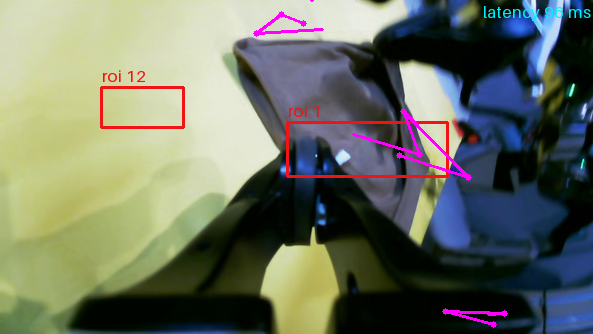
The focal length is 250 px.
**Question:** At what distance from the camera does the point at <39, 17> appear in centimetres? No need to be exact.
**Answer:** 12 centimeters

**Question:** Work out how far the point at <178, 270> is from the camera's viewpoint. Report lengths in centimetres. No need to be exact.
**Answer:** 6 centimeters

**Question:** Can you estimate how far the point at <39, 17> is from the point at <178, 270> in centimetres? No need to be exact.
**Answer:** 16 centimeters

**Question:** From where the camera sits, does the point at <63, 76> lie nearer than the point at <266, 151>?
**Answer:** yes

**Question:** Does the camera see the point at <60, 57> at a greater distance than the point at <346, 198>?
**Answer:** yes

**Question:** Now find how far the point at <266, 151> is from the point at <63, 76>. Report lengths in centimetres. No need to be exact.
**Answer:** 12 centimeters

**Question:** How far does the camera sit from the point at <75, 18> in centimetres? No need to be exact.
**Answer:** 14 centimeters

